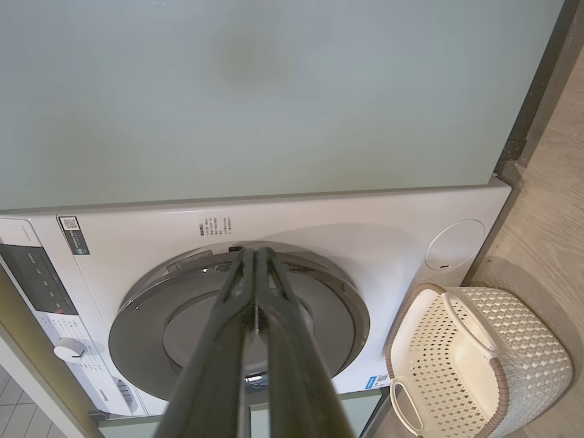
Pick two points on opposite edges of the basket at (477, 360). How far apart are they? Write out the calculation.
Actual span ≈ 31.2 cm
Edge pixels: (386, 360), (570, 360)
Span in pixels = 570 − 386 = 184 px
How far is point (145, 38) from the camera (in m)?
0.288
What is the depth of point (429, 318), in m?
0.580
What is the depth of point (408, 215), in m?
0.449
